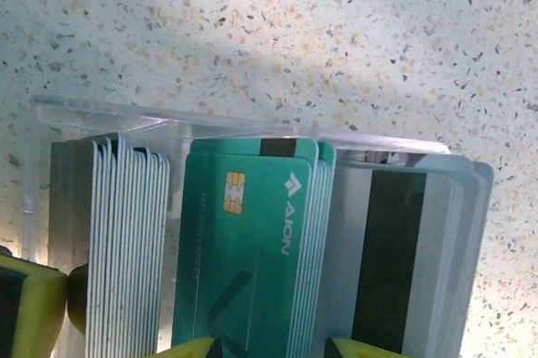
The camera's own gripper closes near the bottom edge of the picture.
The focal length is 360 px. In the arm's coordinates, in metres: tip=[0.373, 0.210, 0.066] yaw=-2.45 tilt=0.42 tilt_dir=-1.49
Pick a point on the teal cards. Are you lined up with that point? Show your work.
Teal cards: at (249, 256)
Where the gripper would land: (273, 355)
Error right in the picture ≈ -0.006 m
Error up in the picture ≈ 0.026 m
Picture right, in the arm's axes = (cos(yaw), sin(yaw)) = (cos(-2.45), sin(-2.45)) = (-0.770, -0.638)
Picture up, in the arm's axes = (-sin(yaw), cos(yaw)) = (0.638, -0.770)
Move = error right × picture right + error up × picture up = -0.006 × (-0.770, -0.638) + 0.026 × (0.638, -0.770) = (0.021, -0.016) m
Goal = tip + move = (0.373, 0.210) + (0.021, -0.016) = (0.394, 0.194) m
Length of the move = √(0.021² + (-0.016)²) = 0.026 m
Lined up (within 0.02 m)? 0.026 ≥ 0.02, so no
